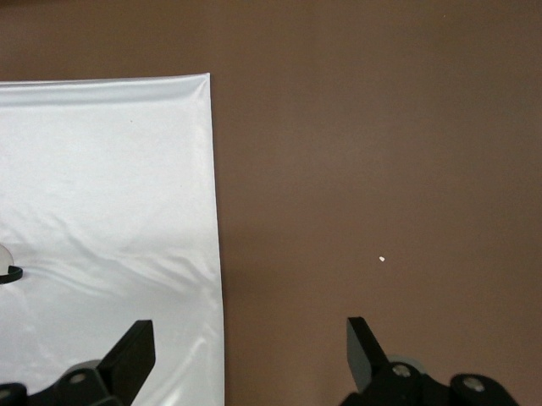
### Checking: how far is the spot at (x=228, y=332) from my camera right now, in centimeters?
61.9

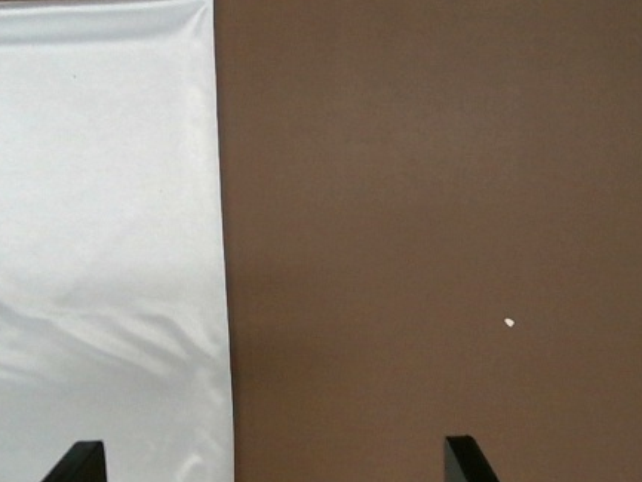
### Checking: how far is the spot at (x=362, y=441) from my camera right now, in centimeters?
62.7

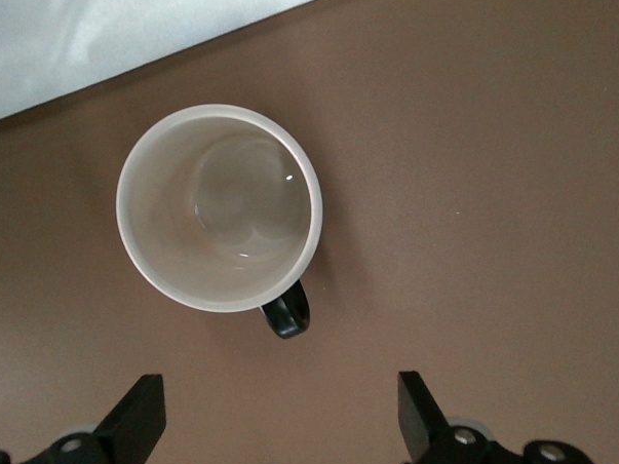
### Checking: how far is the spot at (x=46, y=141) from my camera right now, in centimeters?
26.2

